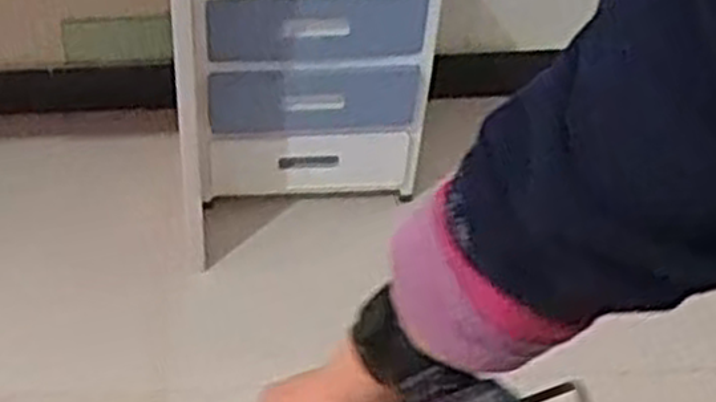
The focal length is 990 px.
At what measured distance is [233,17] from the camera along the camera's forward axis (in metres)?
1.26

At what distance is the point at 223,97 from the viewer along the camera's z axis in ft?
4.43

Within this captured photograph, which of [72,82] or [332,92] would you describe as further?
[72,82]

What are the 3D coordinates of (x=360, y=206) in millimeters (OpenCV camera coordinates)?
(2, 7, 1537)

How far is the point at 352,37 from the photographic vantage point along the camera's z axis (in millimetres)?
1342

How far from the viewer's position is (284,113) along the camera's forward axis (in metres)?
1.40

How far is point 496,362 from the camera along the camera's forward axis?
0.51 meters

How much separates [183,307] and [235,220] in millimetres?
160

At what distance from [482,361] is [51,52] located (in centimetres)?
121.9

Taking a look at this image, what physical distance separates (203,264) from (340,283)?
206 mm

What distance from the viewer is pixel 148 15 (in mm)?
1538

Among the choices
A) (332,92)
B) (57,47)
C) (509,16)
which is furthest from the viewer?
(509,16)

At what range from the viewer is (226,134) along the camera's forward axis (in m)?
1.39

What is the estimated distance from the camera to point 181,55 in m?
1.29

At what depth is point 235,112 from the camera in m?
1.37

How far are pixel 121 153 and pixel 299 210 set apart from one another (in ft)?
1.12

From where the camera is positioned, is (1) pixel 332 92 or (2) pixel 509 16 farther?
(2) pixel 509 16

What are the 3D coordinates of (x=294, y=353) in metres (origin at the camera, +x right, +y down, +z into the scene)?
(-0.091, 0.212, 1.401)

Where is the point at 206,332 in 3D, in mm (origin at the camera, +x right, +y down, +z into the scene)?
(-216, 187, 1413)

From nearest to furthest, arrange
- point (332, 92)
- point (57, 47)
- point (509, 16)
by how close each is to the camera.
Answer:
point (332, 92) < point (57, 47) < point (509, 16)

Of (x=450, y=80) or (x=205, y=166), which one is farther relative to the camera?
(x=450, y=80)

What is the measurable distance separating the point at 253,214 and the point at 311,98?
8.73 inches

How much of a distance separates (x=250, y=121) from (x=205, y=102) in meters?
0.07
